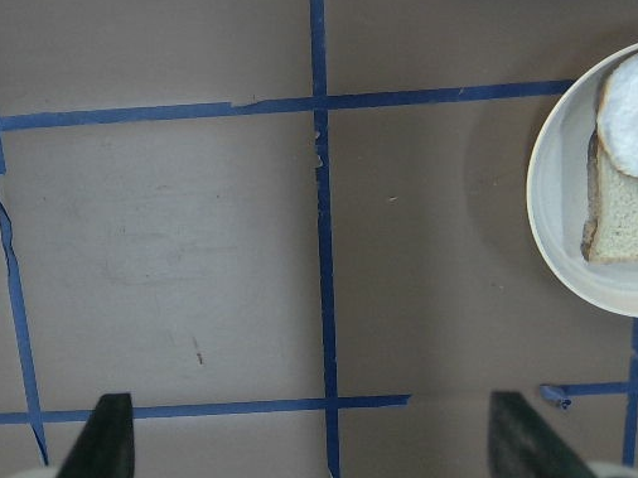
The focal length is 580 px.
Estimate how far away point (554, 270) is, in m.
0.413
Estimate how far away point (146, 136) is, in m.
0.430
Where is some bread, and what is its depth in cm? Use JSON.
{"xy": [623, 227], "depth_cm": 41.7}
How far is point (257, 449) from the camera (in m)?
0.479
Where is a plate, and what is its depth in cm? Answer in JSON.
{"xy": [626, 289], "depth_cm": 43.7}
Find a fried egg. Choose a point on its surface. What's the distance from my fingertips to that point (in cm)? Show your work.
Where the fingertips would meet: at (305, 407), depth ≈ 16.0 cm
Fried egg: at (628, 120), depth ≈ 39.4 cm
Forward = object depth - fingertip depth = 39.4 - 16.0 = 23.4 cm
Right of the fingertips ≈ 23.6 cm
Down from the fingertips ≈ -11.0 cm
Distance = sqrt(forward^2 + right^2 + down^2) = sqrt(23.4^2 + 23.6^2 + (-11.0)^2) = 35.0 cm
